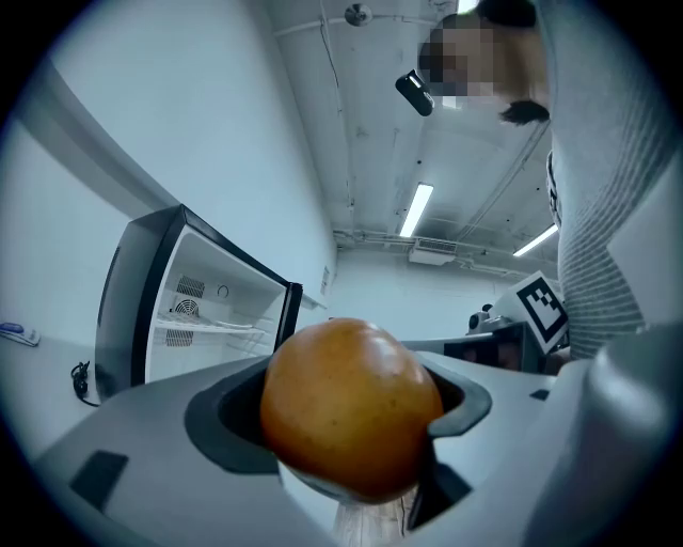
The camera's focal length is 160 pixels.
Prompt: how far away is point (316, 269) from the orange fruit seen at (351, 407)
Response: It's about 8.5 feet.

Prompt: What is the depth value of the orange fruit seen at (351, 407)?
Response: It's 0.2 feet away.

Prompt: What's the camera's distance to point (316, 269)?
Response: The depth is 8.6 feet.

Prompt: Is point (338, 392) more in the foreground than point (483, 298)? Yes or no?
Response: yes

